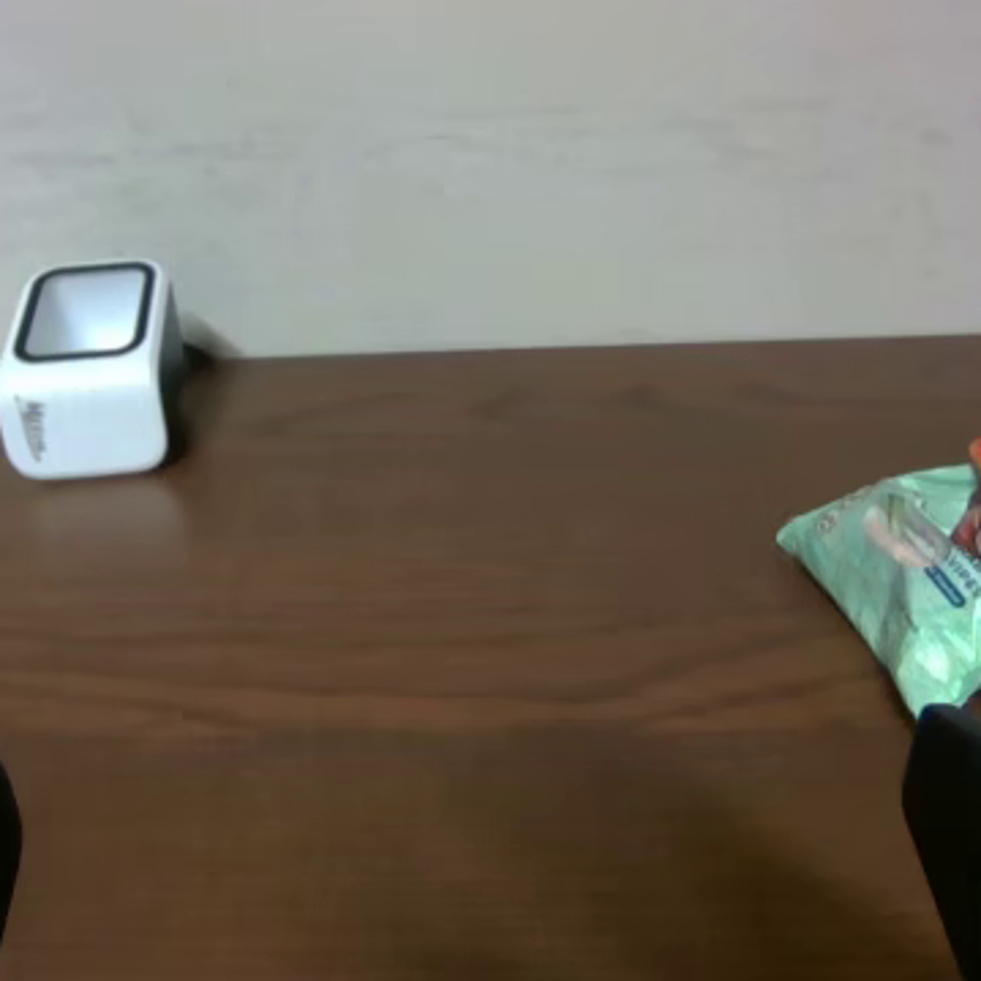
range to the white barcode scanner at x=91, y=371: 46.6 centimetres.
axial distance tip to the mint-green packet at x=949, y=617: 18.7 centimetres.
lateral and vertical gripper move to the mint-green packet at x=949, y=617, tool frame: 17.6 centimetres to the right, 9.6 centimetres down.
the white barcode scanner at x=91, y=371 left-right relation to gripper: Left.
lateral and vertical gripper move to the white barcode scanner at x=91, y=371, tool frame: 18.5 centimetres to the left, 6.7 centimetres down.
